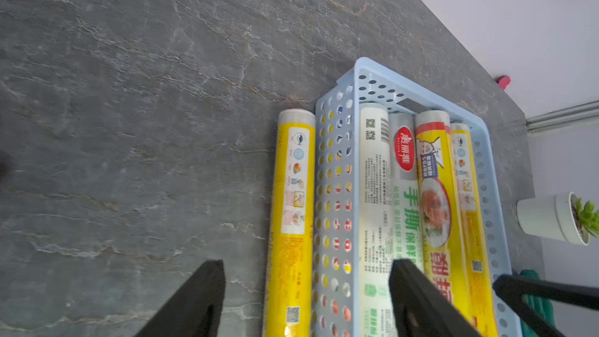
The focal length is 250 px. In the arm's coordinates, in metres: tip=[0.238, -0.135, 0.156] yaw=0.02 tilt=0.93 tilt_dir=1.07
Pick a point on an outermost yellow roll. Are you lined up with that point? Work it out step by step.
Outermost yellow roll: at (288, 272)
Going straight down, the gripper lands at: (208, 241)
Offset right in the image ≈ 0.057 m
Offset up in the image ≈ -0.022 m
Image right, in the arm's axes = (cos(yaw), sin(yaw)) = (cos(0.02), sin(0.02)) = (1.000, 0.020)
Image up, in the arm's axes = (-sin(yaw), cos(yaw)) = (-0.020, 1.000)
Move = offset right × image right + offset up × image up = 0.057 × (1.000, 0.020) + (-0.022) × (-0.020, 1.000) = (0.057, -0.021) m
New position = tip + move = (0.238, -0.135) + (0.057, -0.021) = (0.295, -0.156) m
Length of the move = √(0.057² + (-0.021)²) = 0.061 m
Lined up (within 0.02 m)? 0.061 ≥ 0.02, so no
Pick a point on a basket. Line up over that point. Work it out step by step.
Basket: at (370, 83)
Going straight down, the gripper lands at: (208, 241)
Offset right in the image ≈ 0.138 m
Offset up in the image ≈ 0.145 m
Image right, in the arm's axes = (cos(yaw), sin(yaw)) = (cos(0.02), sin(0.02)) = (1.000, 0.020)
Image up, in the arm's axes = (-sin(yaw), cos(yaw)) = (-0.020, 1.000)
Move = offset right × image right + offset up × image up = 0.138 × (1.000, 0.020) + 0.145 × (-0.020, 1.000) = (0.135, 0.148) m
New position = tip + move = (0.238, -0.135) + (0.135, 0.148) = (0.373, 0.013) m
Length of the move = √(0.135² + 0.148²) = 0.200 m
Lined up before the move (within 0.02 m)? 0.200 ≥ 0.02, so no
